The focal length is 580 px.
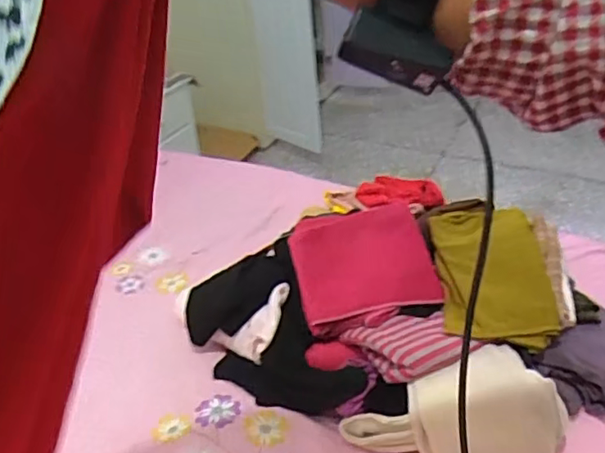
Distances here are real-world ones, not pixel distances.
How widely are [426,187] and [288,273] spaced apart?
1.167 ft

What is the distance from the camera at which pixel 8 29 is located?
0.275 m

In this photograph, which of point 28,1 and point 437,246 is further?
point 437,246

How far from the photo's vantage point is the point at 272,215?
1354 mm

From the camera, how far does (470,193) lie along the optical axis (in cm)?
245.9

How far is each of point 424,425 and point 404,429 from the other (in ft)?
0.101

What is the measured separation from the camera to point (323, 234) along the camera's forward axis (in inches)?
38.49

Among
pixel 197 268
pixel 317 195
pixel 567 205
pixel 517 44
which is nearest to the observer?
pixel 517 44

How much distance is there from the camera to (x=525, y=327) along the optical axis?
83.7cm

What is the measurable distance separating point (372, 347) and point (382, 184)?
1.428ft

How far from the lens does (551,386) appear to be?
2.454 feet

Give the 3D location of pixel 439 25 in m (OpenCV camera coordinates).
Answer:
(0.086, -0.127, 0.362)

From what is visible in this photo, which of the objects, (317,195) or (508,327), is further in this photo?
(317,195)

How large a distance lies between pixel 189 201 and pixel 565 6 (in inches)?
42.93

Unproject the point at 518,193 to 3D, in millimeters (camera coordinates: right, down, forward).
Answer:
(868, -133, 2290)

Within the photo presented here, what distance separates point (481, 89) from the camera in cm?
38.7

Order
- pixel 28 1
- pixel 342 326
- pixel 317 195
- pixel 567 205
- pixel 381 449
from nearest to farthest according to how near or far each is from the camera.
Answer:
pixel 28 1, pixel 381 449, pixel 342 326, pixel 317 195, pixel 567 205

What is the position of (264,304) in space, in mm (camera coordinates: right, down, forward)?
(-66, 135, 1005)

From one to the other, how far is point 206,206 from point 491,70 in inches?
40.93

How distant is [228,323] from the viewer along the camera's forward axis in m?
1.019

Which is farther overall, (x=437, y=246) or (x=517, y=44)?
(x=437, y=246)

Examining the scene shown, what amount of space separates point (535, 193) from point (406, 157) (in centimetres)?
59.2

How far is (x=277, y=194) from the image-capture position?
55.92 inches
